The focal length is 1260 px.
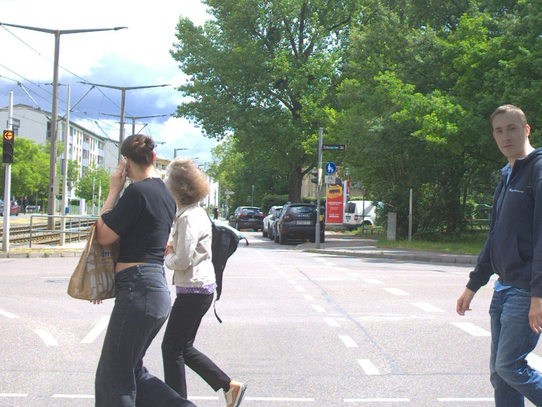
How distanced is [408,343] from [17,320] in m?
4.70

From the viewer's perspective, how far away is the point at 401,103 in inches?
1890

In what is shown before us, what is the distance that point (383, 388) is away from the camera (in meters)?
9.85

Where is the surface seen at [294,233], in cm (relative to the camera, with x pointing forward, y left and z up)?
(5038, -96, -120)

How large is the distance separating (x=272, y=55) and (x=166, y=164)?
73.9 m

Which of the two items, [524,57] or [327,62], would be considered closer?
[524,57]

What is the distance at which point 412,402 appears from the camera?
30.2 ft

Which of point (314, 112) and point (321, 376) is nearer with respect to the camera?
point (321, 376)

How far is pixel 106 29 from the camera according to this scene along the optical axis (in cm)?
6094

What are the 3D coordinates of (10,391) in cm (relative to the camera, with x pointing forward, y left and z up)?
(957, 196, -141)

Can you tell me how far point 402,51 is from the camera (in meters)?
49.4

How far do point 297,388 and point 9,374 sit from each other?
94.9 inches

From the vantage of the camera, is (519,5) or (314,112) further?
(314,112)

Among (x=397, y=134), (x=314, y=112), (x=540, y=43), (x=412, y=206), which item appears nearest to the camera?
(x=540, y=43)

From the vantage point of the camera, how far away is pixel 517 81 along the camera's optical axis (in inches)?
1600

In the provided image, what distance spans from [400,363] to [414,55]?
3913 centimetres

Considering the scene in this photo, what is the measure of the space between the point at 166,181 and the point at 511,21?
1565 inches

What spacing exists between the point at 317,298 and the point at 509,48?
25812 mm

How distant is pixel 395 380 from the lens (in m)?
10.4

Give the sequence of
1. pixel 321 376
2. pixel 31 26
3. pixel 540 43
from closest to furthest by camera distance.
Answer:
pixel 321 376 < pixel 540 43 < pixel 31 26

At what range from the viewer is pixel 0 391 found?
9.41 m

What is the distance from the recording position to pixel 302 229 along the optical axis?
1969 inches

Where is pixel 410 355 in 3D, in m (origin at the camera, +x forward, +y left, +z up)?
(11.89, -1.32, -1.42)
